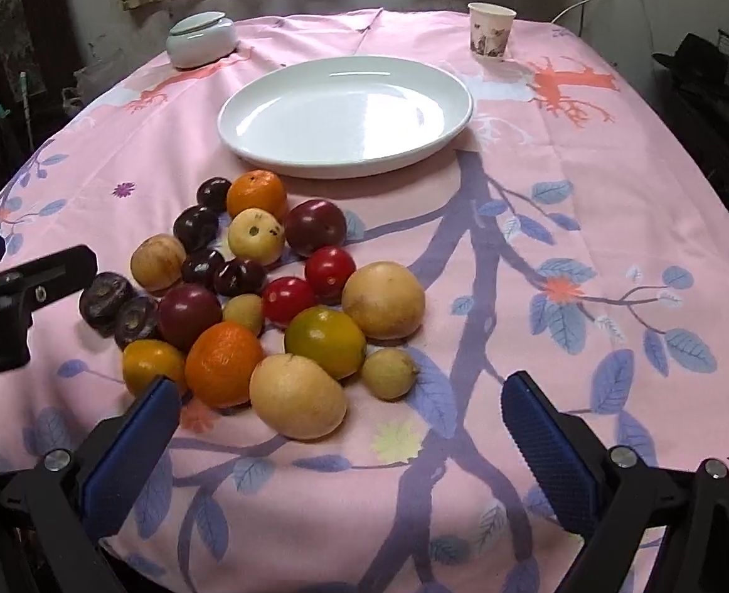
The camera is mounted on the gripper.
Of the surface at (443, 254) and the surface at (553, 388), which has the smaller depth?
The surface at (553, 388) is closest.
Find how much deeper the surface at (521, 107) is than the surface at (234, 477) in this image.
Just about 22 cm.
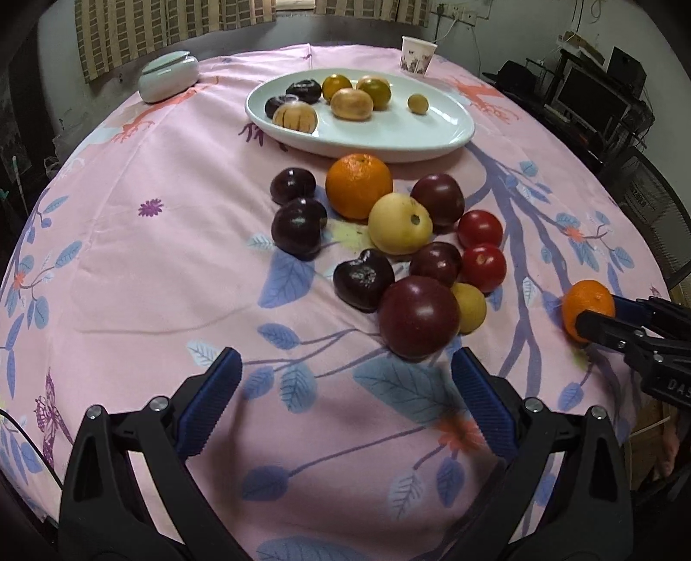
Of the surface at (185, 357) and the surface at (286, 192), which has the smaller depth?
The surface at (185, 357) is closest.
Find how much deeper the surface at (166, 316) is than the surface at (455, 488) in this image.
Just about 6 cm.
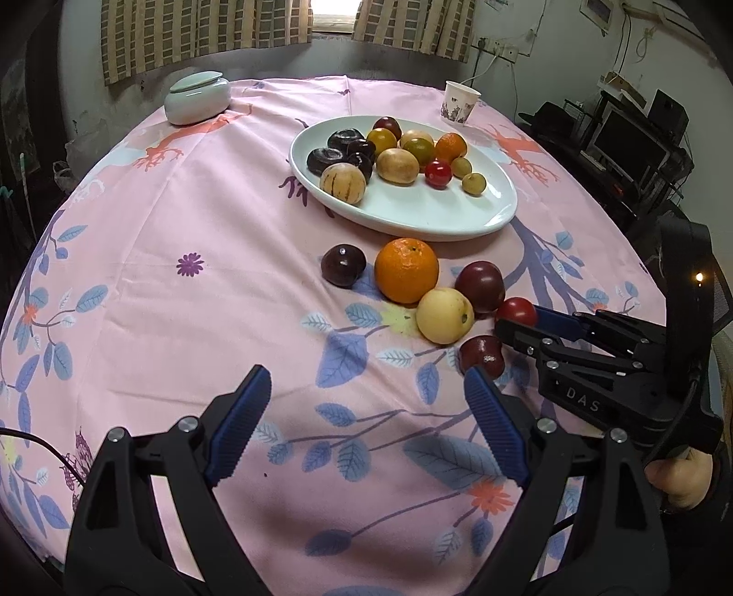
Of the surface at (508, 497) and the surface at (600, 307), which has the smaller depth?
The surface at (508, 497) is closest.
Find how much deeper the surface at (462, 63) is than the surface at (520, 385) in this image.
Just about 72 cm.
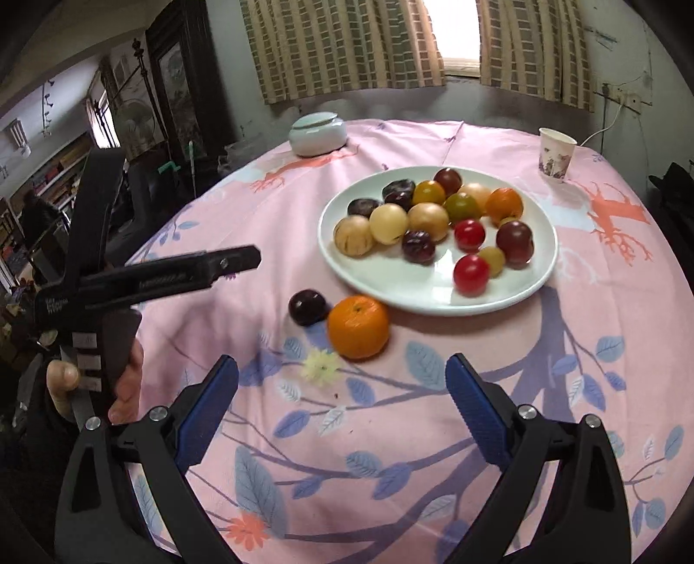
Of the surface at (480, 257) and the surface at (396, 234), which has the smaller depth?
The surface at (480, 257) is closest.
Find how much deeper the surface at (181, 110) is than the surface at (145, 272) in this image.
Just about 111 cm.
